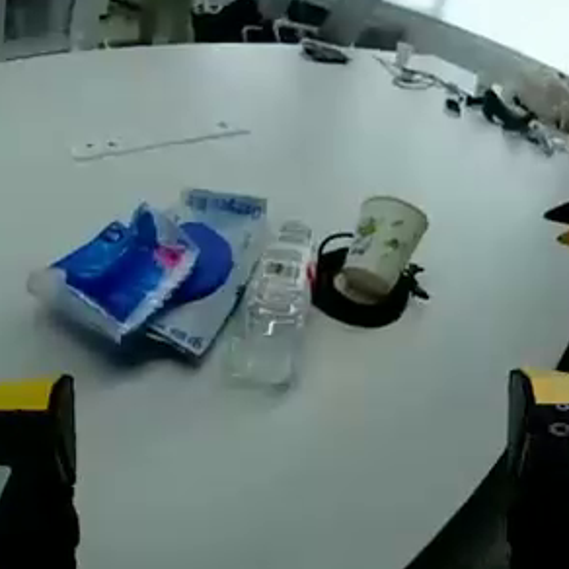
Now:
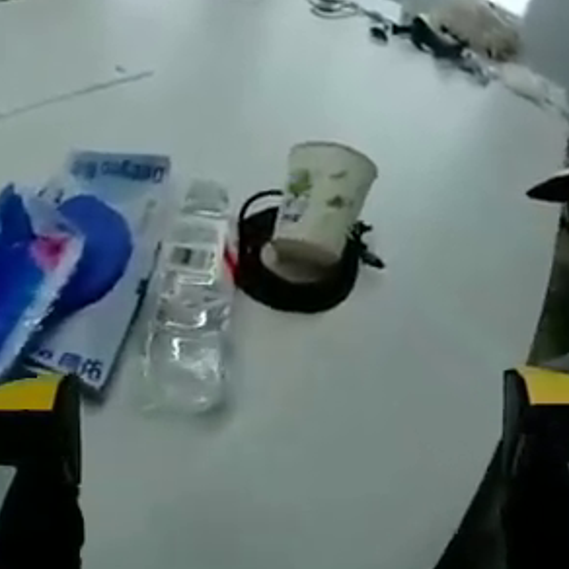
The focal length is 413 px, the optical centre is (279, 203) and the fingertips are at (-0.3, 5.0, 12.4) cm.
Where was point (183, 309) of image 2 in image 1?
[275, 302]
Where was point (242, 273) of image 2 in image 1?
[318, 294]
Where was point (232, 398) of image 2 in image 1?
[300, 383]
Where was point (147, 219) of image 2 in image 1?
[246, 245]
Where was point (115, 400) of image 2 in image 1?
[209, 367]
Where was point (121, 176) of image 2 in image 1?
[228, 210]
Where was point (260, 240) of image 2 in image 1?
[333, 271]
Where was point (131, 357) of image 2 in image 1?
[226, 338]
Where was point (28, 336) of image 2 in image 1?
[153, 309]
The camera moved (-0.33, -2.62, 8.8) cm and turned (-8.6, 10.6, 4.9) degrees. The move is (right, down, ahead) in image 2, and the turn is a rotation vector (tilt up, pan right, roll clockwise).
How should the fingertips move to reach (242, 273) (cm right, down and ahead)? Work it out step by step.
In image 1: (318, 294)
Lens distortion: small
Without the rotation = (318, 294) rotated by (8.6, -10.6, -4.9) degrees = (246, 230)
Shift in y = 230 - 273 = -43 px
Pixels from centre = 230 - 203 = 27 px
Depth = (focal length × move down - pixels from centre × move ahead) / shift = (413 × (-2.62) - 27 × 8.8) / (-43) = (-1082.06 - 237.6) / (-43) = -1319.66 / (-43) = 30.7 cm
Right of the camera = (x - centre x) × depth / focal length = (242 - 279) × 30.7 / 413 = -2.8 cm
Down from the camera = (y - centre y) × depth / focal length = (273 - 203) × 30.7 / 413 = 5.2 cm
Offset = (right, down, depth) - fingertips = (-2.8, 5.2, 30.7) - (-0.3, 5.0, 12.4) = (-2.5, 0.2, 18.3) cm
Between the fingers? no
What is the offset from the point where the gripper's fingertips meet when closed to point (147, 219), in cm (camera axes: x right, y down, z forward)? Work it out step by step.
In image 1: (246, 245)
Lens distortion: small
Without the rotation = (246, 245) rotated by (8.6, -10.6, -4.9) degrees = (169, 189)
Shift in y = 189 - 219 = -30 px
Pixels from centre = 189 - 203 = -14 px
Depth = (focal length × move down - pixels from centre × move ahead) / shift = (413 × (-2.62) - (-14) × 8.8) / (-30) = (-1082.06 - (-123.2)) / (-30) = -958.86 / (-30) = 32.0 cm
Right of the camera ≈ -10.6 cm
Down from the camera ≈ 1.3 cm
Offset = (right, down, depth) - fingertips = (-10.6, 1.3, 32.0) - (-0.3, 5.0, 12.4) = (-10.3, -3.7, 19.6) cm
Between the fingers? no
